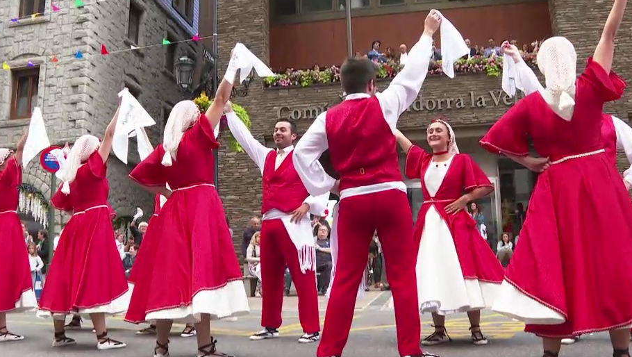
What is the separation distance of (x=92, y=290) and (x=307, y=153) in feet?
7.94

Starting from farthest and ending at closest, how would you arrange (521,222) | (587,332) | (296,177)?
(521,222) → (296,177) → (587,332)

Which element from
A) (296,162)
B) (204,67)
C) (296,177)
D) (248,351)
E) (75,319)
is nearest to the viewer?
(296,162)

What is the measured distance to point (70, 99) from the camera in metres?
18.3

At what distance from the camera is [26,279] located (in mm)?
6053

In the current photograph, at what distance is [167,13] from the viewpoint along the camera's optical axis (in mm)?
23443

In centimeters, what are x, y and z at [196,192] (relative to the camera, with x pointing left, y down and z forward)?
(90, 10, 445)

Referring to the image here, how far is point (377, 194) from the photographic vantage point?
12.8ft

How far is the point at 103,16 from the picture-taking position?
1924 cm

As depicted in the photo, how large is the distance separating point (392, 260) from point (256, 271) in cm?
966

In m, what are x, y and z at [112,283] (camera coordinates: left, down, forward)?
(1.78, 0.92, 5.21)

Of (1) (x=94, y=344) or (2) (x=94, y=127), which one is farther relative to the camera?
(2) (x=94, y=127)

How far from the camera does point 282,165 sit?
571 cm

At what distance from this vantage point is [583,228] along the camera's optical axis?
3.52 meters

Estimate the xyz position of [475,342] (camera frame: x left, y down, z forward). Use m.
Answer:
(-1.33, 1.37, 5.04)

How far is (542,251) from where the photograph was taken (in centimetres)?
355

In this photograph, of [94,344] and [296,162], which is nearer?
[296,162]

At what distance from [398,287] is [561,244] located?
1022 mm

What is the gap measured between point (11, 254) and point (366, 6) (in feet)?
48.8

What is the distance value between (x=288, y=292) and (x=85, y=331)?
7.00 meters

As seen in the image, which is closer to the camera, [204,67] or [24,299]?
[24,299]

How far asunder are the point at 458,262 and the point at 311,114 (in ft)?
37.9

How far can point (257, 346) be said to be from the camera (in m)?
5.19
